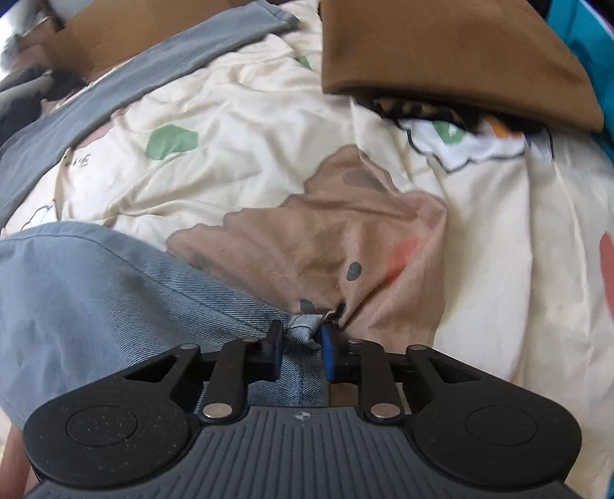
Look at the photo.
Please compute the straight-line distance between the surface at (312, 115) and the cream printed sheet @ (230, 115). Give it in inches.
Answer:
3.2 in or so.
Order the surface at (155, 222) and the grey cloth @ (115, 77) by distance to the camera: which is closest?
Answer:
The surface at (155, 222) is nearer the lens.
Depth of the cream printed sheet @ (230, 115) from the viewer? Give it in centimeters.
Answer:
It's roughly 24.0 cm from the lens.
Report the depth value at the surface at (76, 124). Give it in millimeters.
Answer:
Maybe 332 mm.
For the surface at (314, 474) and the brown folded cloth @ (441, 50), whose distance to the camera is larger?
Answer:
The brown folded cloth @ (441, 50) lies farther out.
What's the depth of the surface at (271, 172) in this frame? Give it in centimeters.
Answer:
That's 19.7 cm.
